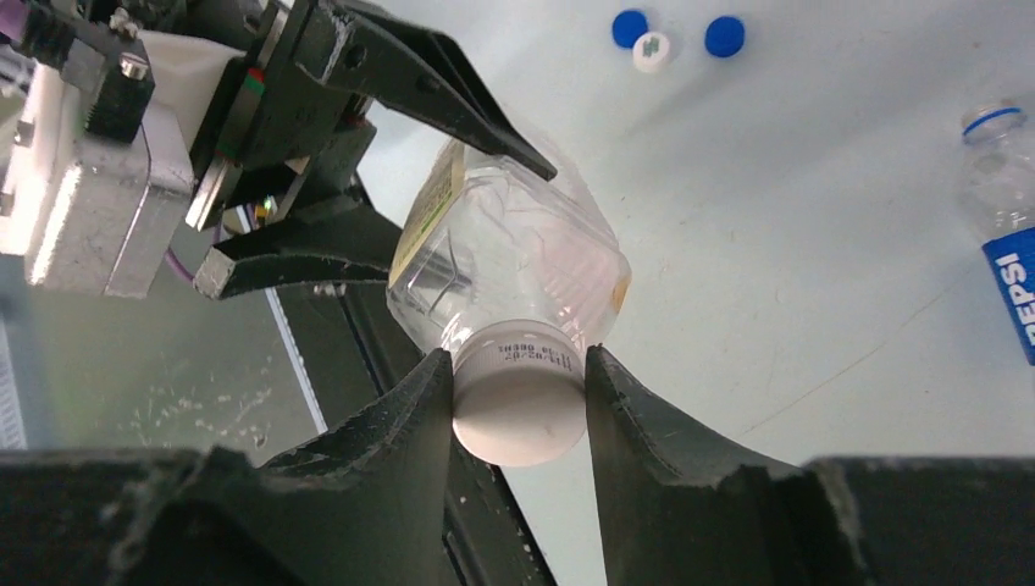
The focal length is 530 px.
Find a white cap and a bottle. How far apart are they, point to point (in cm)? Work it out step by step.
White cap: at (519, 381), depth ≈ 13.7 cm
Bottle: at (997, 134), depth ≈ 33.4 cm
Difference across the image ≈ 33.1 cm
Depth difference = 33.4 − 13.7 = 19.7 cm
Distance = √(difference across the image² + depth difference²) = √(33.1² + 19.7²) = 38.5 cm
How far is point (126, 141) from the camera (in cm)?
11.6
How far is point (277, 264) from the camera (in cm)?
19.8
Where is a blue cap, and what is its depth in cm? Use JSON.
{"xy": [724, 36], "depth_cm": 41.3}
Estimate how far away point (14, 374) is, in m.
0.588
